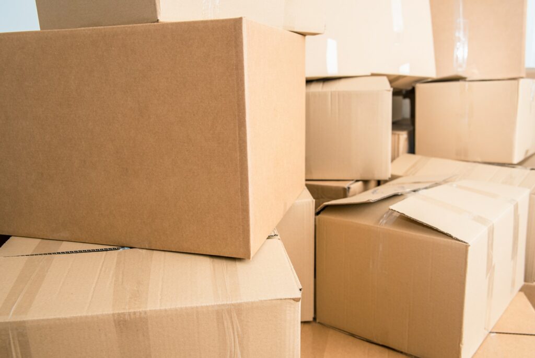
Between the cardboard box at [301, 247] and the point at [305, 217], what's the distance? Answer: A straight line from the cardboard box at [301, 247] to the point at [305, 217] would be 9cm long.
Give me the range from the camera to the cardboard box at [301, 247]. Answer: The estimated depth of the cardboard box at [301, 247] from the camera is 184cm.
Which one's nearer, the point at [38, 192] or the point at [305, 217]? Answer: Looking at the point at [38, 192] and the point at [305, 217], what sits nearer the lens is the point at [38, 192].
